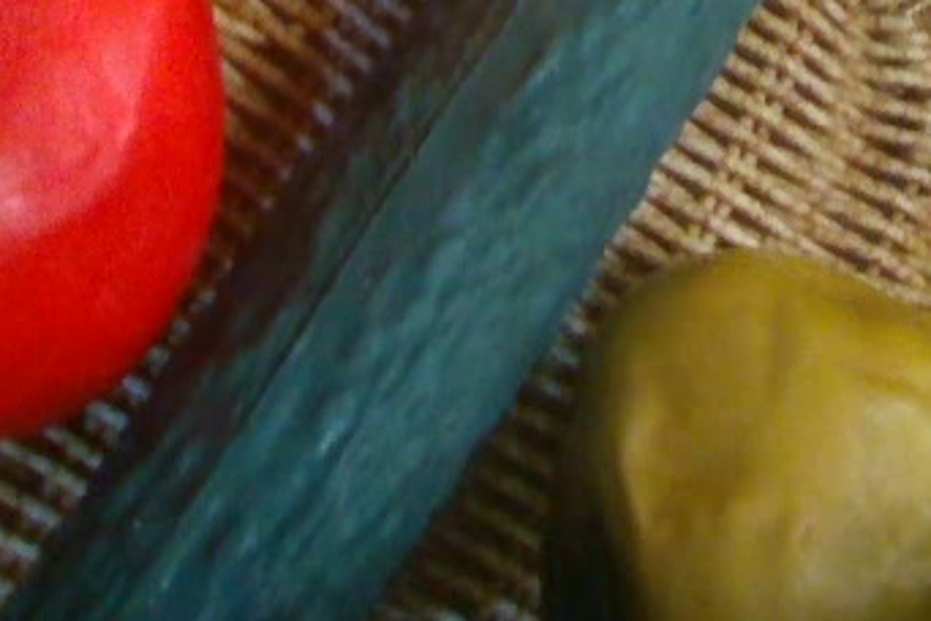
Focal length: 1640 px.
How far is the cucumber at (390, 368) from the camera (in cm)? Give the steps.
Actual span ≈ 3.5 cm
Edges: (241, 263), (483, 435)
Apparent span = sqrt((483 - 241)^2 + (435 - 263)^2) = 297 px
Depth = focal length * actual span / apparent span = 1640 * 3.5 / 297 = 19.3 cm
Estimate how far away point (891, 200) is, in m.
0.261
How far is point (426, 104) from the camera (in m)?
0.200
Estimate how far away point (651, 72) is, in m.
0.210
